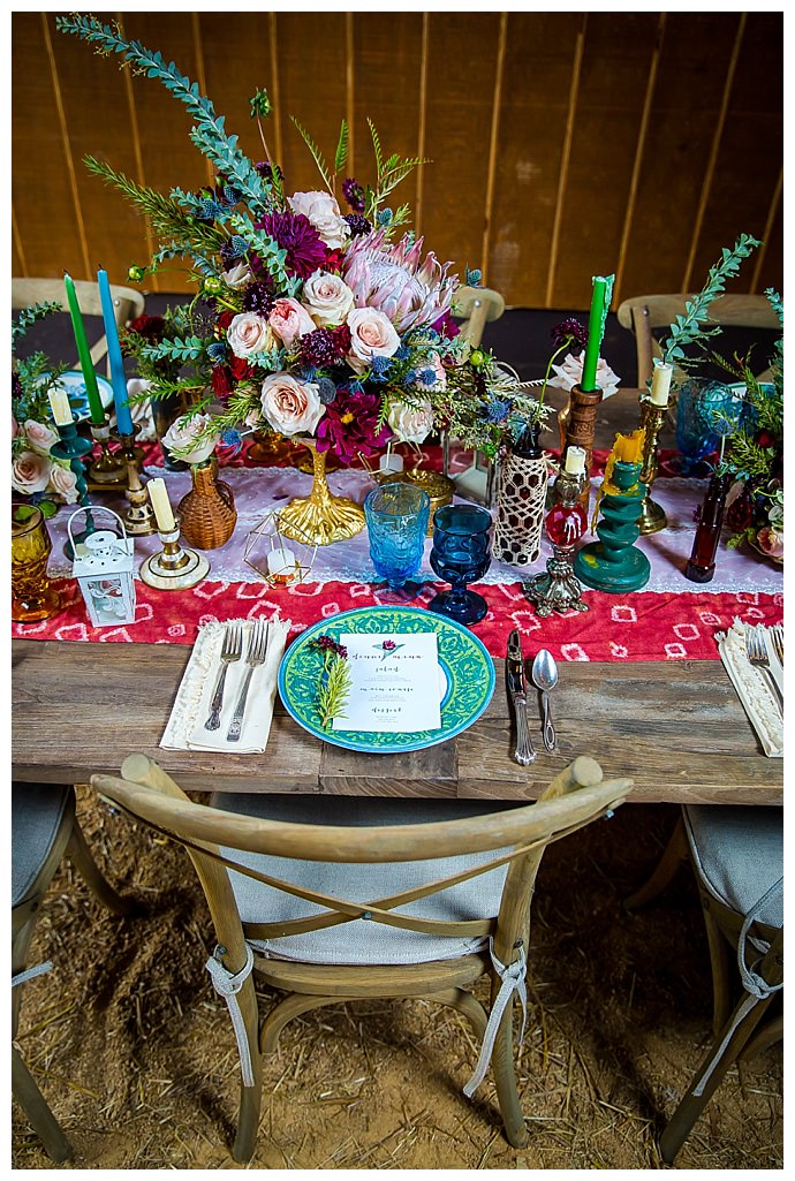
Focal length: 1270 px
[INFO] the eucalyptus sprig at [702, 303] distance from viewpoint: 1.86m
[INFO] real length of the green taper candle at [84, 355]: 0.24m
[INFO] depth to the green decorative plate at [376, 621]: 1.76m
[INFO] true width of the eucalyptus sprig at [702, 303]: 0.06m
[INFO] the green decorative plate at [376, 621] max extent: 0.29m
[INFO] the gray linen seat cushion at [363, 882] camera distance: 1.65m
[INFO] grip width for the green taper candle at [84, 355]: 0.02m
